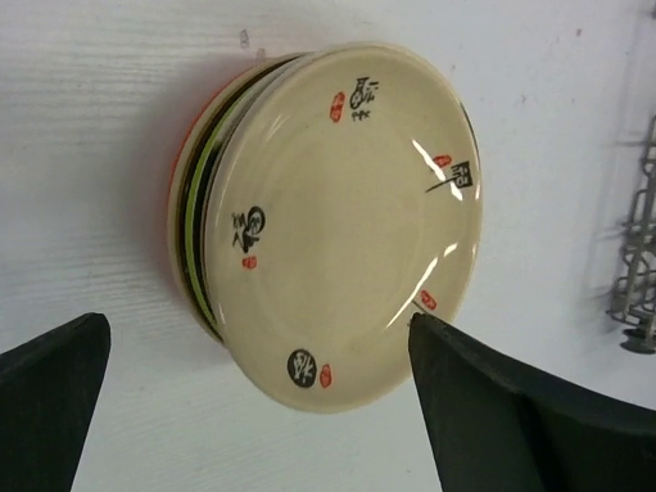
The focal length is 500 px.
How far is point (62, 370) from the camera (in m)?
0.12
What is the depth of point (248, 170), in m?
0.18
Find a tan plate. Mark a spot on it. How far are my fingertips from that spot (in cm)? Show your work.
Where the fingertips would meet: pixel (257, 324), depth ≈ 14.9 cm
Tan plate: pixel (344, 224), depth ≈ 22.4 cm
Ahead = object depth − fingertip depth = 22.4 − 14.9 = 7.5 cm
Right of the fingertips ≈ 3.6 cm
Down from the fingertips ≈ -3.6 cm
Distance = √(ahead² + right² + down²) = √(7.5² + 3.6² + (-3.6)²) = 9.1 cm
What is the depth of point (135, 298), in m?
0.24
